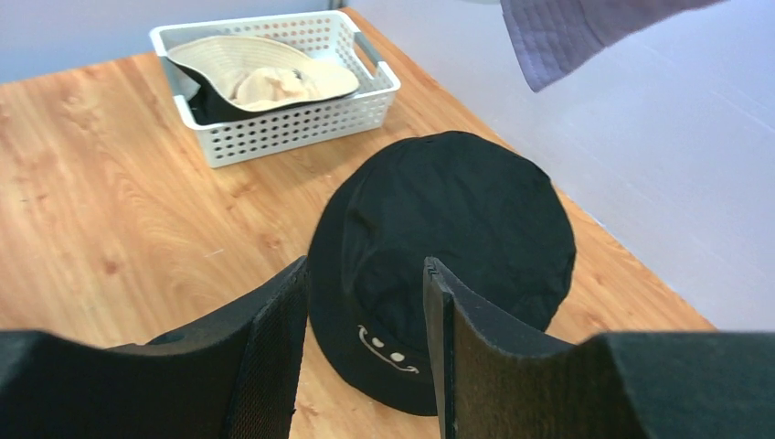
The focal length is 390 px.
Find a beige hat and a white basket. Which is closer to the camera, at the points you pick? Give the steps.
Beige hat: pixel (262, 73), depth ≈ 55.9 cm
White basket: pixel (321, 32), depth ≈ 66.1 cm
Depths: 55.9 < 66.1
Closer: beige hat
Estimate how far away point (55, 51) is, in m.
0.57
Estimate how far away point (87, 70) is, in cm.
57.8
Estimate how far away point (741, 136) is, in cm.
43.1
